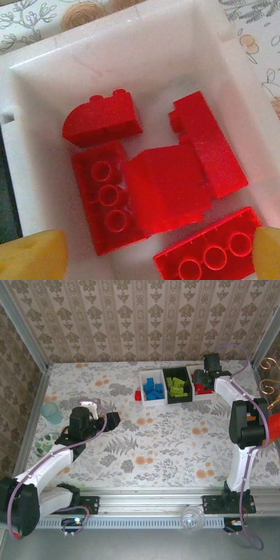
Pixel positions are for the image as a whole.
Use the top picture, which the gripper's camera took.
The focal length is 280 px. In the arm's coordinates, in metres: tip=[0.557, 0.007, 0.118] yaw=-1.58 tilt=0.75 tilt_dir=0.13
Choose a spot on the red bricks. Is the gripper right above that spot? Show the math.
Red bricks: pixel (162, 186)
Going straight down, the gripper lands at: (177, 234)
Offset right in the image ≈ -0.005 m
Offset up in the image ≈ 0.026 m
Image right, in the arm's axes = (cos(yaw), sin(yaw)) = (cos(-1.58), sin(-1.58)) = (-0.009, -1.000)
Image up, in the arm's axes = (-sin(yaw), cos(yaw)) = (1.000, -0.009)
Move = offset right × image right + offset up × image up = -0.005 × (-0.009, -1.000) + 0.026 × (1.000, -0.009) = (0.026, 0.005) m
Target = tip + move = (0.557, 0.007) + (0.026, 0.005) = (0.583, 0.012) m
Distance to move = √(0.026² + 0.005²) = 0.026 m
Lined up (within 0.02 m)? 0.026 ≥ 0.02, so no
